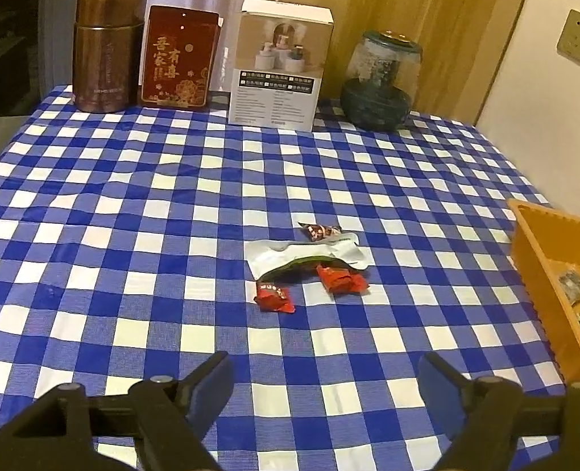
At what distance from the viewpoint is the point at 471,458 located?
0.06 m

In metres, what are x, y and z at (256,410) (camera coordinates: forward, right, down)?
(0.291, -0.026, 0.127)

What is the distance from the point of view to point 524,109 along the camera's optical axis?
2.334 ft

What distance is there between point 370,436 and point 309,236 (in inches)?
8.75

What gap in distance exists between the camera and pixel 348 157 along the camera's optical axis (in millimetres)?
621

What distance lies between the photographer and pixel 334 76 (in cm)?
75.4

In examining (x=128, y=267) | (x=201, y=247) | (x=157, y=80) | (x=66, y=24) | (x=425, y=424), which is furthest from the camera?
(x=66, y=24)

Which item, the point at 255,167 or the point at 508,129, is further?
the point at 508,129

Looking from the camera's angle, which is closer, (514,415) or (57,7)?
(514,415)

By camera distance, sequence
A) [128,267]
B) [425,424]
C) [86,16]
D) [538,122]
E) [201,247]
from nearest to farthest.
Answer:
[425,424] < [128,267] < [201,247] < [86,16] < [538,122]

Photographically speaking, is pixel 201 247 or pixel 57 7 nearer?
pixel 201 247

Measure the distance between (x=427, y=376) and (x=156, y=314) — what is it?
0.27 meters

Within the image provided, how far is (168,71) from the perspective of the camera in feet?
1.99

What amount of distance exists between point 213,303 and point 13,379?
18.6 cm

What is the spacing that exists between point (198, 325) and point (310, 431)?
127 millimetres

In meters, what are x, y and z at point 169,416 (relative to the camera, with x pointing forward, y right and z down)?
(0.080, -0.026, 0.037)

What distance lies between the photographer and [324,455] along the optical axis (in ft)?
0.88

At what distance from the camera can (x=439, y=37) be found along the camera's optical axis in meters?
0.72

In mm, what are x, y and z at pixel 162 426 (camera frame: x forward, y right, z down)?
(76, -26, 37)

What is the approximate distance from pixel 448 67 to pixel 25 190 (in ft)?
2.53

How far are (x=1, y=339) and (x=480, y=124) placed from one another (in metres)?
0.93

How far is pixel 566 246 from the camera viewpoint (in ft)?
1.63

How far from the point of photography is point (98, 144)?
53.3cm
